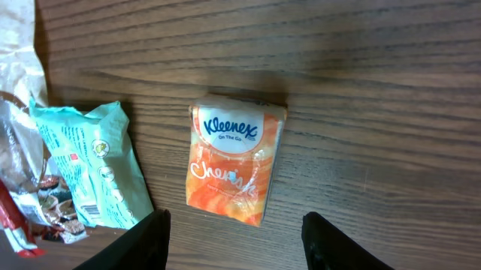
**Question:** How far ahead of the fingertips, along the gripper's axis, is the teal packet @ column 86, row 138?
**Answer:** 69 mm

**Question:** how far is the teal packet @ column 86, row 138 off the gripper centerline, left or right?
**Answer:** left 99 mm

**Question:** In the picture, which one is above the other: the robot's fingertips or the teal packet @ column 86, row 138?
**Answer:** the teal packet @ column 86, row 138

